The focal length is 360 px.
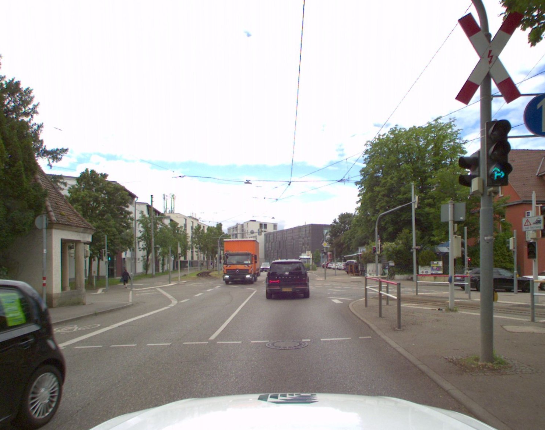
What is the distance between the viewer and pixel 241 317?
978cm

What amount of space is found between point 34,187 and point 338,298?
11629 mm

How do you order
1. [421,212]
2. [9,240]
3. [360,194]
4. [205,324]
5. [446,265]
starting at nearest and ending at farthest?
[205,324], [9,240], [446,265], [421,212], [360,194]

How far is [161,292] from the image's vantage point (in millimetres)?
23116

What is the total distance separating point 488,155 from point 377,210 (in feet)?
126

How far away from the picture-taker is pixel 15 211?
11091mm

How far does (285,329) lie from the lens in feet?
25.2

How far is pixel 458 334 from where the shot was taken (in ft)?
20.7

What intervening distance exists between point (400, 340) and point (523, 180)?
3318cm

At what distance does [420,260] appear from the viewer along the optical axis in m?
30.5

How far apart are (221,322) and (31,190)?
25.0 ft

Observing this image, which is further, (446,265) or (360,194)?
(360,194)

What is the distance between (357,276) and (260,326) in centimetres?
3169

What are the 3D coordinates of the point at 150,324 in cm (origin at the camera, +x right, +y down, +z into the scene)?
(-320, 287, 920)

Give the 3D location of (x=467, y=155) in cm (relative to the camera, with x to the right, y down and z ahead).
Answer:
(282, -83, 521)

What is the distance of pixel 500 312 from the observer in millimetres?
9520

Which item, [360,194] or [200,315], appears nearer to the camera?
[200,315]

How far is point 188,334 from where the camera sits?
24.9 feet

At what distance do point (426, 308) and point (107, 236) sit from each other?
26357 mm

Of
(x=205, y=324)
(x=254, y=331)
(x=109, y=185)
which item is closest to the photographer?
(x=254, y=331)

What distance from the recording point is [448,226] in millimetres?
29915

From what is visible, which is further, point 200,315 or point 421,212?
point 421,212

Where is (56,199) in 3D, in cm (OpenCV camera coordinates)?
(-881, -56, 1505)
